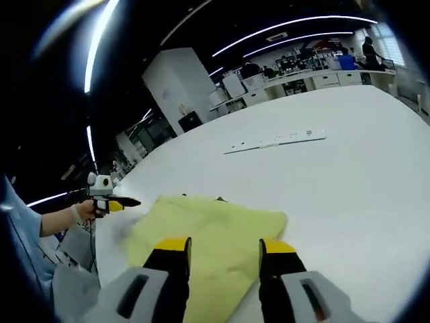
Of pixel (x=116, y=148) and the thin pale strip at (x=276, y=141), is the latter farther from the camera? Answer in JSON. {"answer": false}
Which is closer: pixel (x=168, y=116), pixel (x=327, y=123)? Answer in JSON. {"answer": "pixel (x=327, y=123)"}
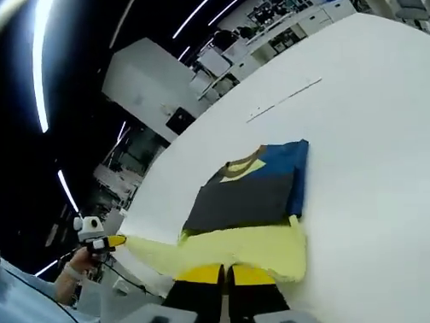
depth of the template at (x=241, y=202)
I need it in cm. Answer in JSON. {"answer_cm": 33.3}
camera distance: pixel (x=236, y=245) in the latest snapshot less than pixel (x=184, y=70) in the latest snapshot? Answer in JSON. {"answer": true}
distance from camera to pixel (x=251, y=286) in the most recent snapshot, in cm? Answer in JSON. {"answer_cm": 7.5}
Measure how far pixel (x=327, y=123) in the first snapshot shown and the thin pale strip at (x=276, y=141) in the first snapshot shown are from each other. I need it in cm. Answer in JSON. {"answer_cm": 15.7}
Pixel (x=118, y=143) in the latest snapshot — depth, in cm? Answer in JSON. {"answer_cm": 521.5}
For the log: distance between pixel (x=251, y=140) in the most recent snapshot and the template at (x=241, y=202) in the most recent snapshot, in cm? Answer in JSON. {"answer_cm": 21.7}
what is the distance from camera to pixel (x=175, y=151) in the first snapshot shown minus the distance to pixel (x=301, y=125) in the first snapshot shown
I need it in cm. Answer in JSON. {"answer_cm": 52.9}
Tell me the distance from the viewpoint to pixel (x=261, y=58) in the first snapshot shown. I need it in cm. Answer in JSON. {"answer_cm": 388.8}
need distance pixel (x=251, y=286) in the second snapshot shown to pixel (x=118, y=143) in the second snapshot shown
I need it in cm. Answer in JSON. {"answer_cm": 604.6}
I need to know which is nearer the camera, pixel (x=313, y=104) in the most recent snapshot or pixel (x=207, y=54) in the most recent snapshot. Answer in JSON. {"answer": "pixel (x=313, y=104) in the most recent snapshot"}
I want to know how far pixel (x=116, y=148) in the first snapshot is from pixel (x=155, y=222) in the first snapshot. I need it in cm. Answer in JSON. {"answer_cm": 583.2}
